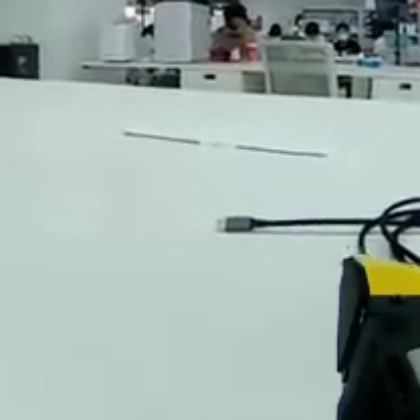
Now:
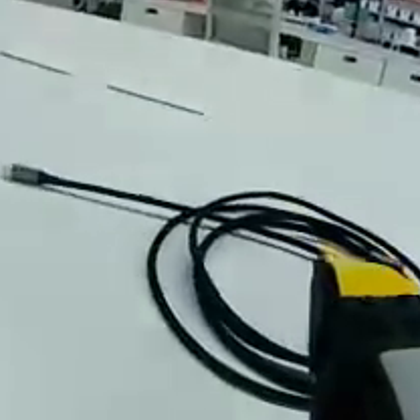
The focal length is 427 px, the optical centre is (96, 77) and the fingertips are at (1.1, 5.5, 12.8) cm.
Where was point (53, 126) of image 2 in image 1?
[221, 185]
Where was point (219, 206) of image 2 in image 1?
[389, 215]
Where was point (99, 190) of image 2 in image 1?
[302, 223]
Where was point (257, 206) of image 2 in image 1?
[412, 210]
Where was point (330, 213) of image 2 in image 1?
out of view
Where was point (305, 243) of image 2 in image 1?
out of view
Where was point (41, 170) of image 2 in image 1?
[251, 217]
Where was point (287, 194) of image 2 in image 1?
out of view
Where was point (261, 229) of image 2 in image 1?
out of view
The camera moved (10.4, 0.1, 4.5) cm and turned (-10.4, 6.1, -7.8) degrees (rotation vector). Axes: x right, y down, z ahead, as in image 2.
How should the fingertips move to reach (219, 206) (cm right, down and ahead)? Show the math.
In image 1: (389, 215)
Lens distortion: too large to triangulate
Estimated depth: about 25.1 cm
Right of the camera: about 7.7 cm
Down from the camera: about 8.1 cm
Offset = (right, down, depth) - fingertips = (7.7, 8.1, 25.1) - (1.1, 5.5, 12.8) = (6.6, 2.6, 12.3) cm
Between the fingers? no
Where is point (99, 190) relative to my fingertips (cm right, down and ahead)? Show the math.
In image 1: (302, 223)
Lens distortion: too large to triangulate
Estimated depth: about 25.8 cm
Right of the camera: about 0.2 cm
Down from the camera: about 7.0 cm
Offset = (right, down, depth) - fingertips = (0.2, 7.0, 25.8) - (1.1, 5.5, 12.8) = (-0.9, 1.5, 13.0) cm
Between the fingers? no
